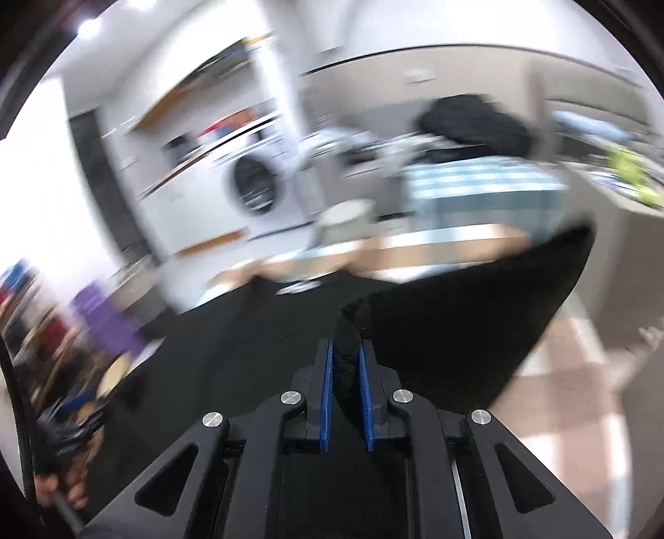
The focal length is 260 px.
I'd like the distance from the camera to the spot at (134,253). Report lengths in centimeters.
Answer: Roughly 233.3cm.
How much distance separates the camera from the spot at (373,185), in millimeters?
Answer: Roughly 1508mm.
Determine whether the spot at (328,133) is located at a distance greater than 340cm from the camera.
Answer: No.
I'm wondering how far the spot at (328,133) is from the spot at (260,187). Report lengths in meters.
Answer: Roughly 0.724m.
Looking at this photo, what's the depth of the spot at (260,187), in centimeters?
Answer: Roughly 189.3cm.
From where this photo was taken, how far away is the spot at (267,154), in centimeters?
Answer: Roughly 171.3cm.
